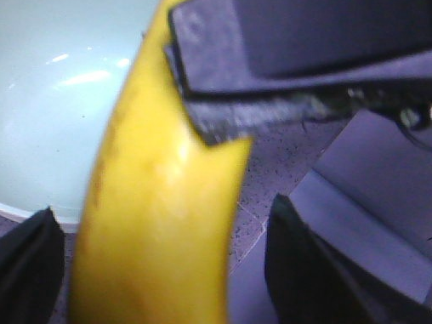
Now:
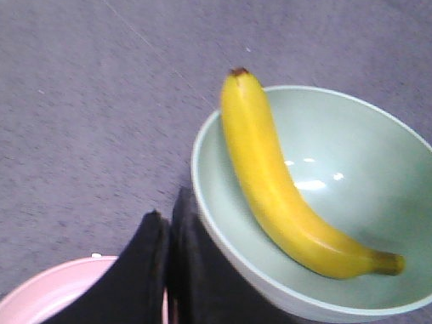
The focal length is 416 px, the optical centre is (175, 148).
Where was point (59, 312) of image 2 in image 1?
on the gripper
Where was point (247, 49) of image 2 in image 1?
out of view
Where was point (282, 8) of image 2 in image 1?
out of view
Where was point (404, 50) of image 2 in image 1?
out of view
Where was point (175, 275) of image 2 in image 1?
on the gripper
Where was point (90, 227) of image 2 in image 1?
out of view
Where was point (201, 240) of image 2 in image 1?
on the gripper
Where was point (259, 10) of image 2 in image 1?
out of view
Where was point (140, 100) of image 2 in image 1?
out of view
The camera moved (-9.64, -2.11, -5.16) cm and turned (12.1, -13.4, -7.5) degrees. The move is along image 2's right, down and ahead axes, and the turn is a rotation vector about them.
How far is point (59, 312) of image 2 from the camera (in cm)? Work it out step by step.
Same point in image 1: it moves with the camera, so can't triangulate
Estimated depth ≈ 6.9 cm
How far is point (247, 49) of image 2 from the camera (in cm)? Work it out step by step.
Same point in image 1: out of view, so can't triangulate
Estimated depth ≈ 57.5 cm
